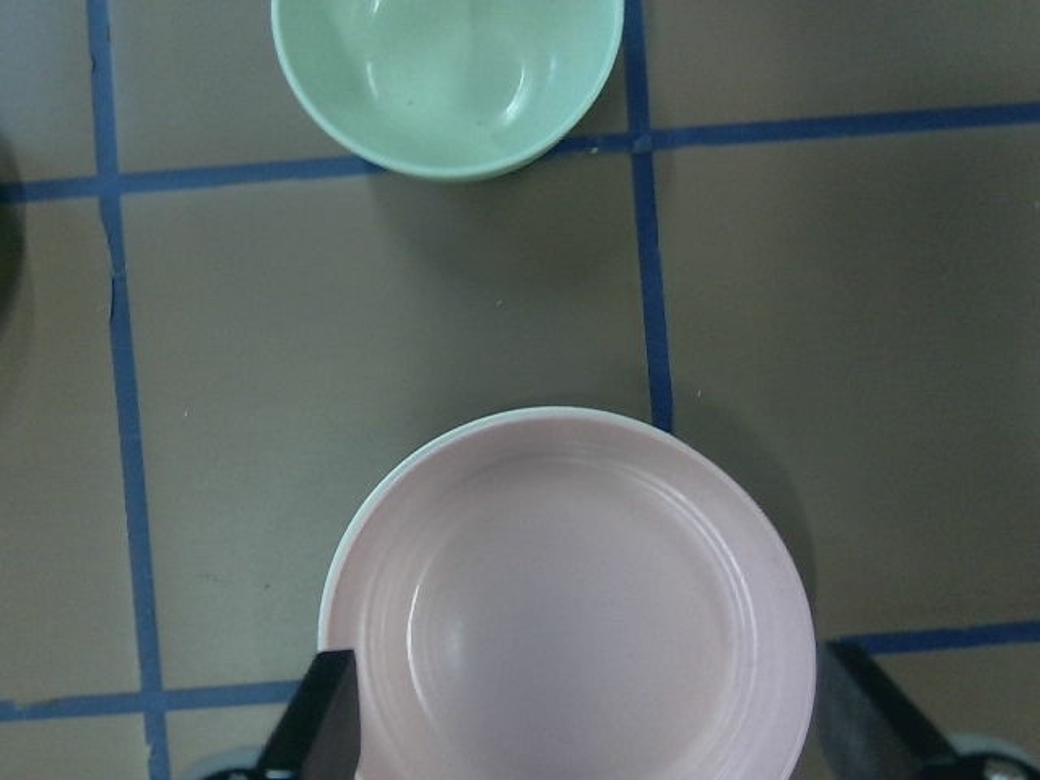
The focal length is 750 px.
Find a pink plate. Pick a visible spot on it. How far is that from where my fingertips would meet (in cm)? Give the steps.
Where the fingertips would meet: pixel (582, 663), depth ~ 16.0 cm
Pink plate: pixel (561, 600), depth ~ 33.6 cm
Ahead = object depth - fingertip depth = 33.6 - 16.0 = 17.6 cm
Right of the fingertips ~ 0.4 cm
Down from the fingertips ~ 3.5 cm
Distance = sqrt(ahead**2 + right**2 + down**2) = sqrt(17.6**2 + 0.4**2 + 3.5**2) = 17.9 cm
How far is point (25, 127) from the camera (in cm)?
34.8
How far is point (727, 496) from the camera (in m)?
0.312
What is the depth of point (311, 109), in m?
0.293
